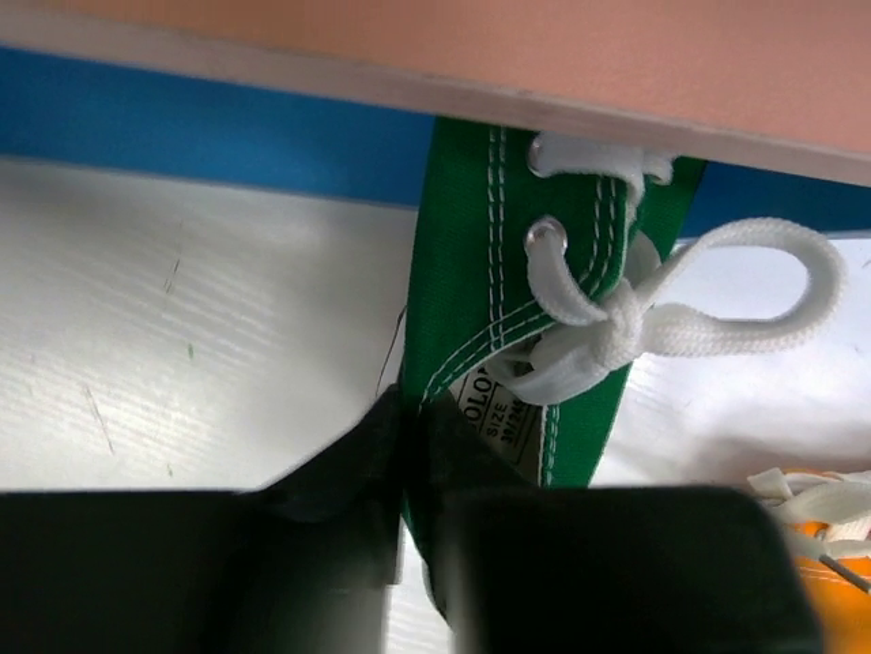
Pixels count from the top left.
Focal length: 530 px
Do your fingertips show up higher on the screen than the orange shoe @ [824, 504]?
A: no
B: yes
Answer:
B
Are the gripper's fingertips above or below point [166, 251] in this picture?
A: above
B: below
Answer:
B
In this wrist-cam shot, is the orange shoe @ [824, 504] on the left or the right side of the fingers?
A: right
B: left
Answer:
A
